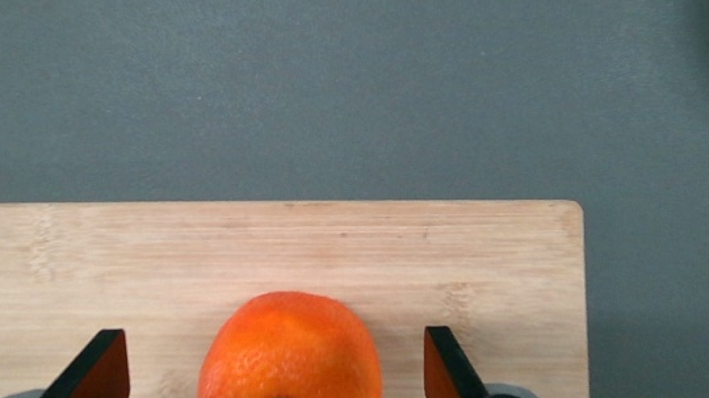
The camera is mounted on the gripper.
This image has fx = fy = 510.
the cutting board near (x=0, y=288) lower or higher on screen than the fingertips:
higher
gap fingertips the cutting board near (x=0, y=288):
0.142 metres
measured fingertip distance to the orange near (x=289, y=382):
0.008 metres
